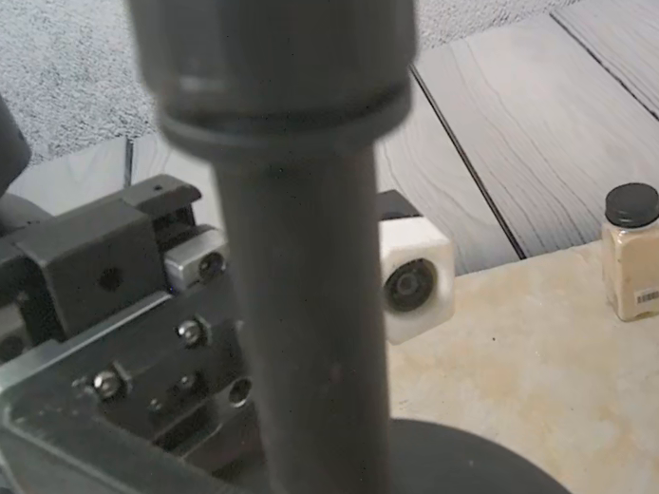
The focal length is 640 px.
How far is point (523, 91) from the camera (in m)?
0.58
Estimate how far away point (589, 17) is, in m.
0.56
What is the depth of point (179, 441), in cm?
15.2
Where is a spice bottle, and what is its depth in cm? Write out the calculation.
Pixel: (631, 208)
Edges: (632, 182), (634, 318)
Apparent size = sqrt((634 - 632)^2 + (318 - 182)^2) = 136 px
True size ≈ 11.2 cm
Depth = focal length * true size / apparent size = 640 * 11.2 / 136 = 52.7 cm
